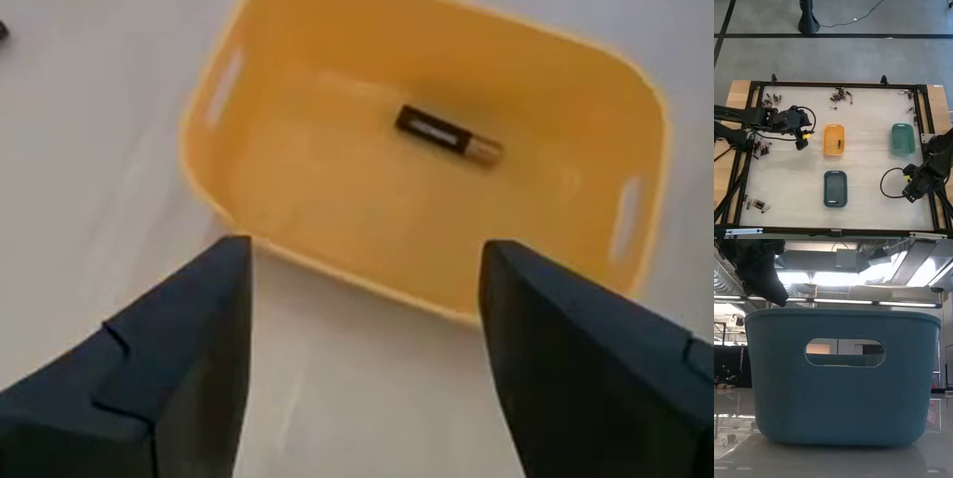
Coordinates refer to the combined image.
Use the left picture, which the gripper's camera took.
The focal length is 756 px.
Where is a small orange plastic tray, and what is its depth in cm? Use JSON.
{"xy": [250, 147], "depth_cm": 30.8}
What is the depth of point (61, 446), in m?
0.044
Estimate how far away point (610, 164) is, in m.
0.280
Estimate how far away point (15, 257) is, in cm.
29.5
